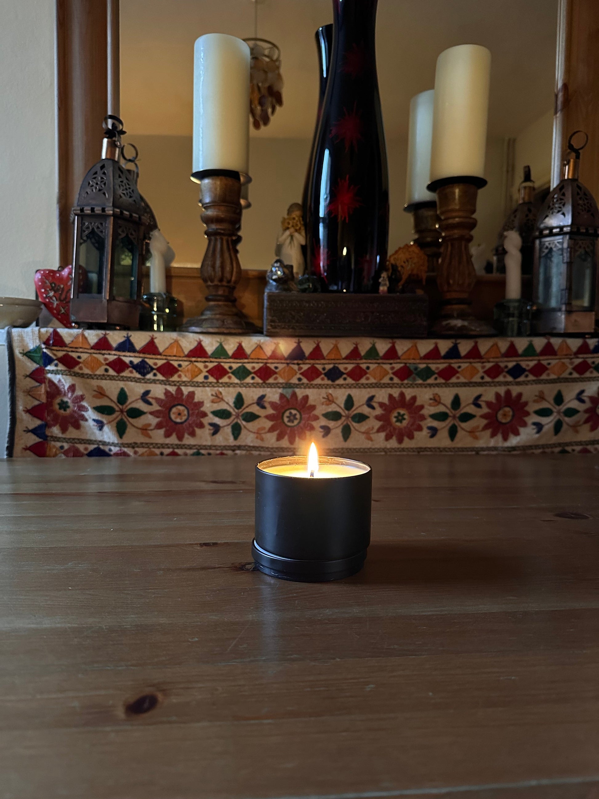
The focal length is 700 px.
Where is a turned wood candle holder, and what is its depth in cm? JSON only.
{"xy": [221, 255], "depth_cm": 85.1}
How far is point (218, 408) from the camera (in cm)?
80.2
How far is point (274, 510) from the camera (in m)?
0.380
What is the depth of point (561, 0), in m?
0.986
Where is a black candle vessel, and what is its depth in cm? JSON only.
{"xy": [312, 518], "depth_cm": 37.3}
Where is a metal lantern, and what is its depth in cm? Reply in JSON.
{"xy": [109, 240], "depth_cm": 79.3}
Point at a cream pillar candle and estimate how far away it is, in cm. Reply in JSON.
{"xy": [221, 104], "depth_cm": 84.0}
